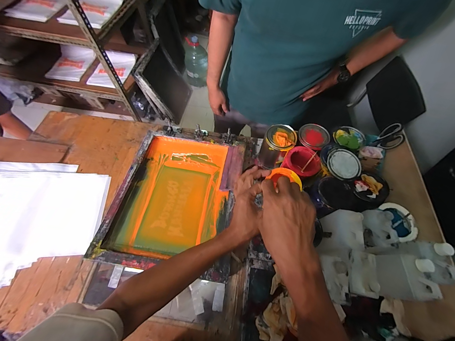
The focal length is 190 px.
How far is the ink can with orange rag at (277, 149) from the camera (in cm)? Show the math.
Endpoints: (287, 125), (264, 169)
Actual size ≈ 18.5 cm
Apparent size = sqrt((287 - 264)^2 + (169 - 125)^2) = 50 px
Distance from the camera = focal length * actual size / apparent size = 190 * 18.5 / 50 = 70.3 cm
